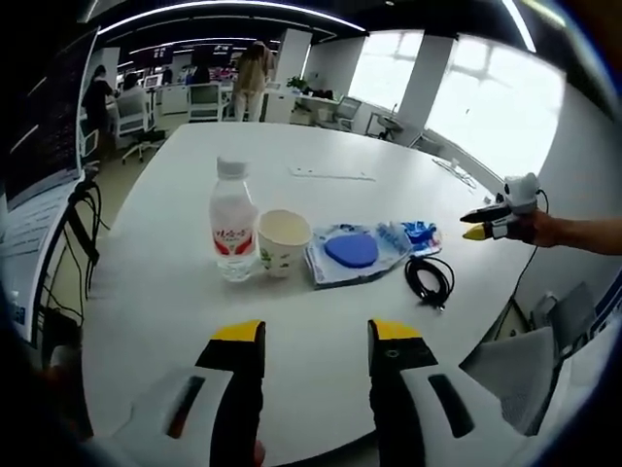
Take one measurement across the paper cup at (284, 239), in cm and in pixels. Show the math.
Physical span ≈ 9.6 cm
Edge pixels: (284, 209), (284, 276)
Span in pixels = 276 - 209 = 67 px
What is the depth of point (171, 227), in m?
0.31
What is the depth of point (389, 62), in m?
2.69
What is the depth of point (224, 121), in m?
2.26
